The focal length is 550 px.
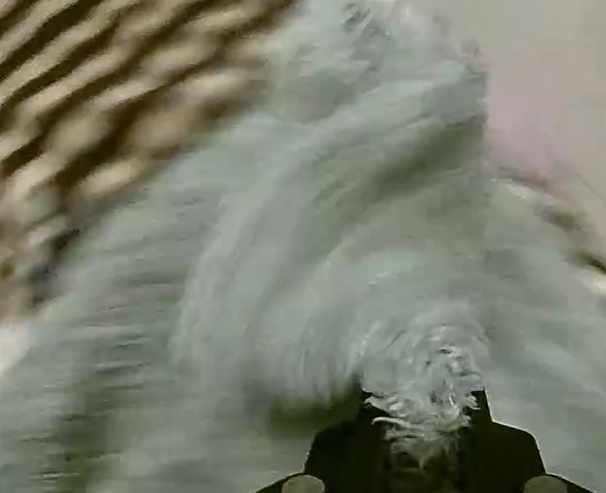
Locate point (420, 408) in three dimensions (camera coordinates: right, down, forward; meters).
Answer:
(0.019, 0.028, 0.089)

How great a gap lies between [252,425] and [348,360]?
0.083 feet

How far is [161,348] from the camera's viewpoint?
0.111 metres

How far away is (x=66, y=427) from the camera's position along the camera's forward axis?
4.25 inches

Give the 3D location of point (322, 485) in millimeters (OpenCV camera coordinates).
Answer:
(2, 35, 76)

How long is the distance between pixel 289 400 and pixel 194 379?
0.022 metres

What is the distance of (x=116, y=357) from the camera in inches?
4.37

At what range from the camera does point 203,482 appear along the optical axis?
0.340 feet

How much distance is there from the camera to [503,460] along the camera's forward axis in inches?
3.11

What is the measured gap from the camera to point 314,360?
9.8cm

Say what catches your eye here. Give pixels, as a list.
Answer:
- pants [320, 207]

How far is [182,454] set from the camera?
0.348ft

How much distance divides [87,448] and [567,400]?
0.338 feet

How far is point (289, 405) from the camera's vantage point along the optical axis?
0.328 ft
